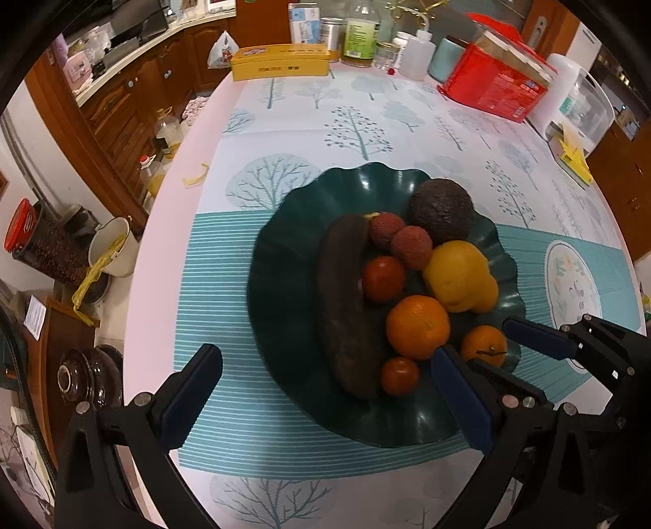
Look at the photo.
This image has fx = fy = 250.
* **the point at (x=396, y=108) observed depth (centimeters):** 32.4
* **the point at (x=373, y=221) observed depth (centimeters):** 19.2
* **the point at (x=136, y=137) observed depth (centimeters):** 86.5
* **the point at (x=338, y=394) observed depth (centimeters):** 14.9
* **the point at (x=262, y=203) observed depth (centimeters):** 22.6
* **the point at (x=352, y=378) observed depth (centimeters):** 14.7
